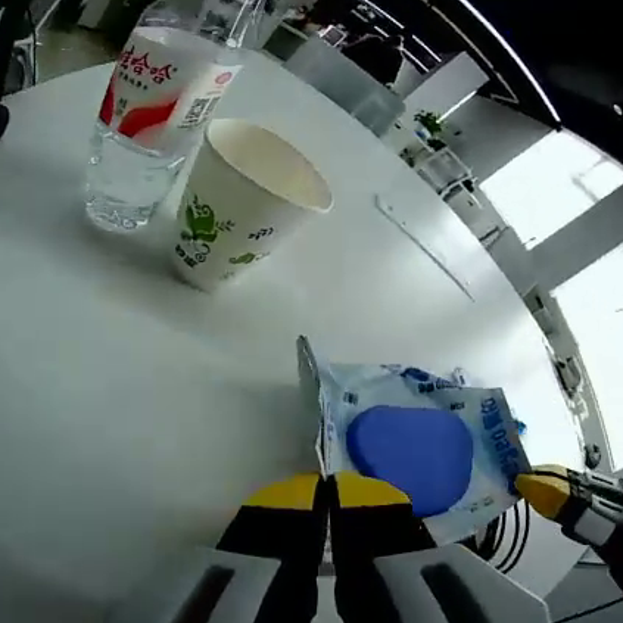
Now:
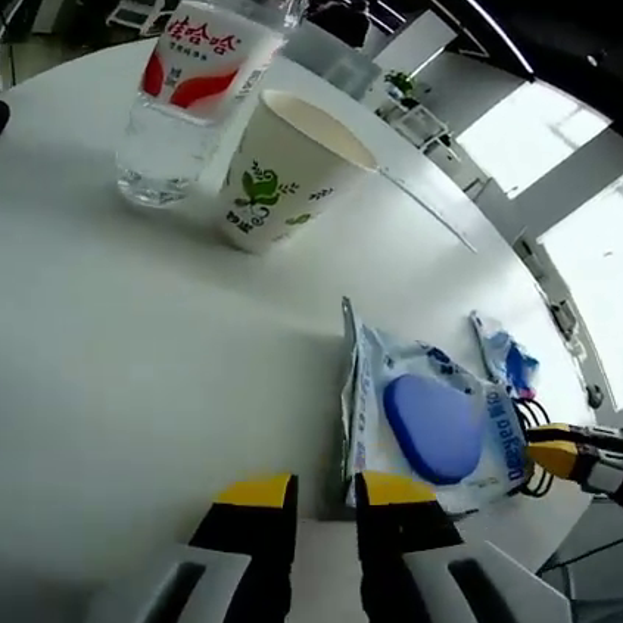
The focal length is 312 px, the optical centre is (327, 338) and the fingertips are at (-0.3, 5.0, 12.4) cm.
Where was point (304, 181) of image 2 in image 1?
[239, 220]
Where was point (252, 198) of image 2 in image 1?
[194, 232]
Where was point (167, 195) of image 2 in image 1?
[131, 221]
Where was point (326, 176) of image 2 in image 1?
[263, 215]
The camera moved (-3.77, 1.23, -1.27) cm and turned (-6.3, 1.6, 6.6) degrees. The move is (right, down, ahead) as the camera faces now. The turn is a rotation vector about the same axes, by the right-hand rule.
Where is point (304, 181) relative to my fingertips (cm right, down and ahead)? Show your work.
Same point in image 1: (239, 220)
Lens distortion: significant, but it mostly cancels in the depth
Corrected for the turn = (239, 220) rotated by (6.3, -1.6, -6.6) degrees = (209, 190)
Shift in x = 209 - 304 = -95 px
Pixels from centre = 209 - 327 = -118 px
Depth = (focal length * move right - pixels from centre * move ahead) / shift = (312 * (-3.77) - (-118) * (-1.27)) / (-95) = (-1176.24 - 149.86) / (-95) = -1326.1 / (-95) = 14.0 cm
Right of the camera ≈ -1.1 cm
Down from the camera ≈ -7.7 cm
Offset = (right, down, depth) - fingertips = (-1.1, -7.7, 14.0) - (-0.3, 5.0, 12.4) = (-0.8, -12.7, 1.6) cm
Between the fingers? no
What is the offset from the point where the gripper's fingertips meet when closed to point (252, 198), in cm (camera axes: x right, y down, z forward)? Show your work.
Same point in image 1: (194, 232)
Lens distortion: too large to triangulate
Depth ≈ 14.2 cm
Right of the camera ≈ -3.7 cm
Down from the camera ≈ -7.0 cm
Offset = (right, down, depth) - fingertips = (-3.7, -7.0, 14.2) - (-0.3, 5.0, 12.4) = (-3.4, -12.0, 1.8) cm
Between the fingers? no
